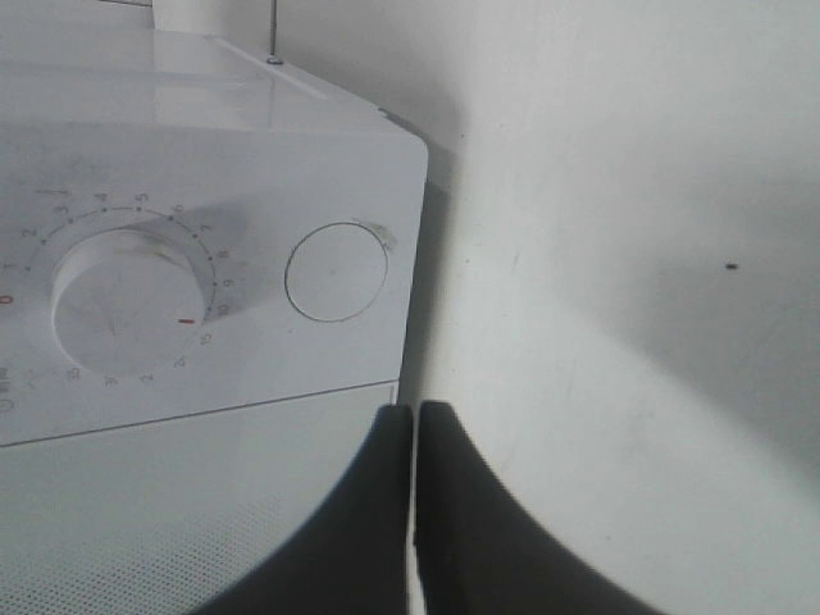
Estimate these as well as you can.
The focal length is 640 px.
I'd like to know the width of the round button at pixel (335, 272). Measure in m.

0.034m.

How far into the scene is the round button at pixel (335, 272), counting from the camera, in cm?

20.8cm.

